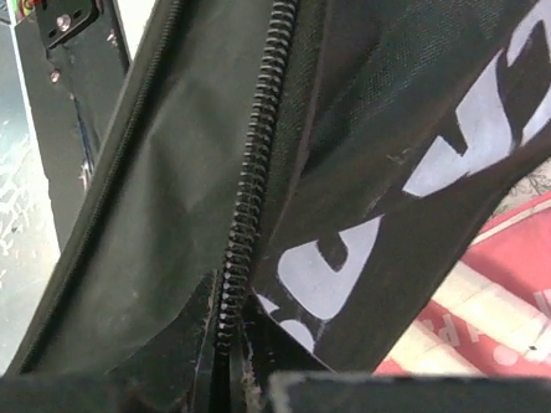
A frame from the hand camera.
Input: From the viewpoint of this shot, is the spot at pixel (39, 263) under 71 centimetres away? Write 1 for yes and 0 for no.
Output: 1
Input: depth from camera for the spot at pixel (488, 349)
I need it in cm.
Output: Approx. 30.1 centimetres
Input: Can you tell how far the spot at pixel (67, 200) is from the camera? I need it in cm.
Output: Approx. 47.5 centimetres
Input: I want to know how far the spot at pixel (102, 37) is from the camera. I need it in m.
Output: Approx. 0.465 metres
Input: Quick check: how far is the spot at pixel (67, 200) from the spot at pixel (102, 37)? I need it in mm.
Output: Approx. 149 millimetres
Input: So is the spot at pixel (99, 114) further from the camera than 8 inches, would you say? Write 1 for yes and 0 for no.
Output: 1
